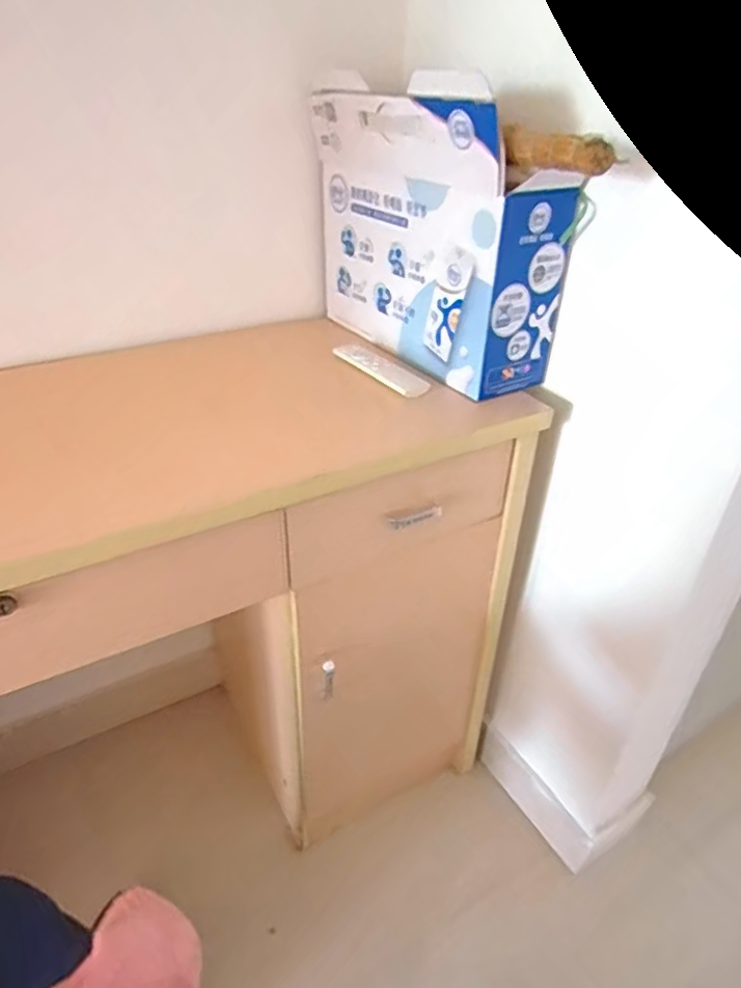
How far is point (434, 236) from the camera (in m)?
0.67
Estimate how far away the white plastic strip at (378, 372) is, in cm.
75.3
